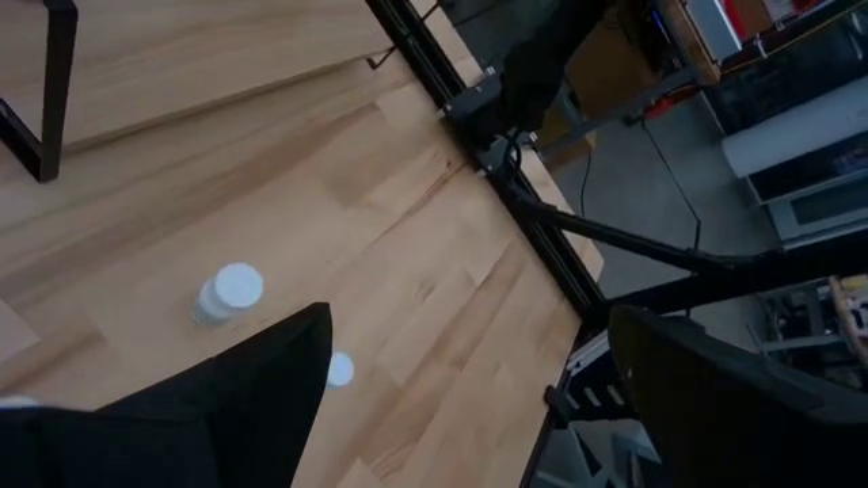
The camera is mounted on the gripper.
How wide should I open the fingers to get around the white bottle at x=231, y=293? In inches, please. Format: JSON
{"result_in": 1.3}
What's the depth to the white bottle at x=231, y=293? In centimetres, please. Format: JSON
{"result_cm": 30.5}
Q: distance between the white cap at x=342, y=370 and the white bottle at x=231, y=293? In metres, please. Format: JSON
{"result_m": 0.104}
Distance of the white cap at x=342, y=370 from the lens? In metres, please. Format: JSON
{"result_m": 0.348}
